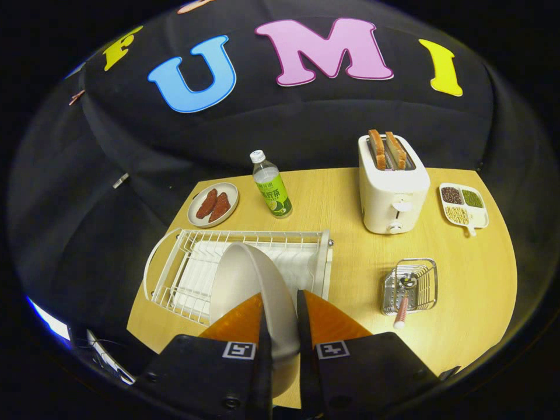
Seen from the camera, of the green-labelled bottle @ column 270, row 185 and the white toaster @ column 392, row 186 the further one is the green-labelled bottle.
The point at column 428, row 252 sits 31.6 cm from the camera.
Measured from the camera, the point at column 225, row 156 is 66.9 cm away.
Looking through the camera, the point at column 213, row 246 is about 48.5 cm away.
From the camera's viewpoint, the closer of the point at column 161, row 166 and the point at column 433, row 142 is the point at column 433, row 142.
The range from the camera to the point at column 360, row 249 is 38.2 cm.
The z-distance from the camera to the point at column 423, row 291 is 24.9 cm.
The white toaster @ column 392, row 186 lies at a distance from the green-labelled bottle @ column 270, row 185 of about 24.9 cm.
